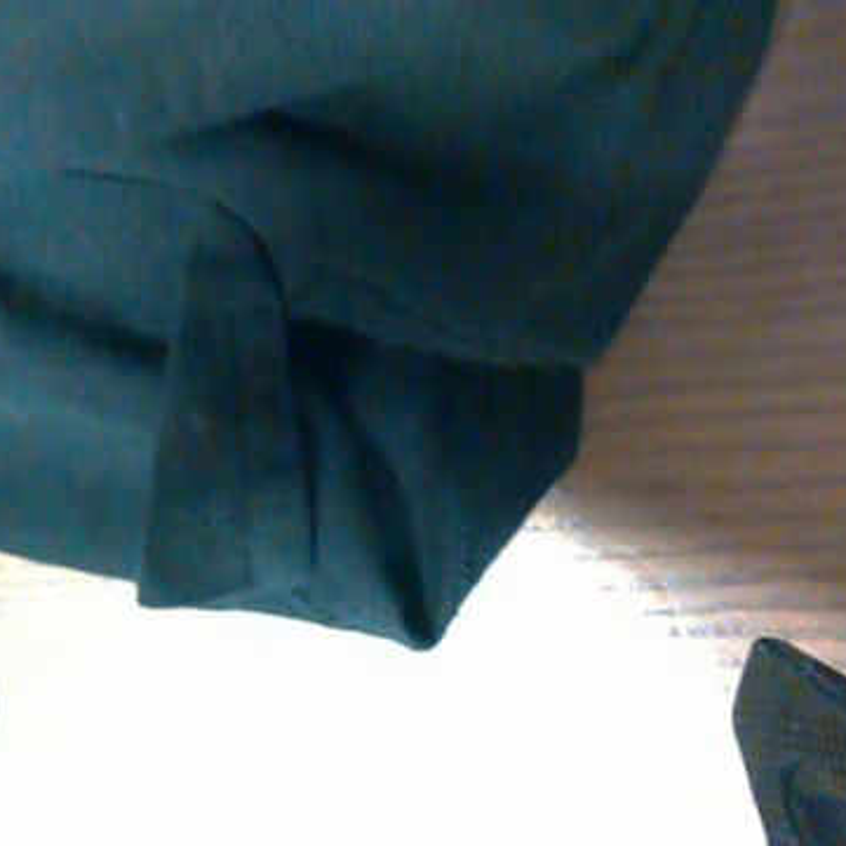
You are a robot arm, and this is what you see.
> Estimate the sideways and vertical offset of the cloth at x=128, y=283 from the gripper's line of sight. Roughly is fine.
Left by 43mm and up by 36mm
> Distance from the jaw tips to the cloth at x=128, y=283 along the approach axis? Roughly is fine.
66mm
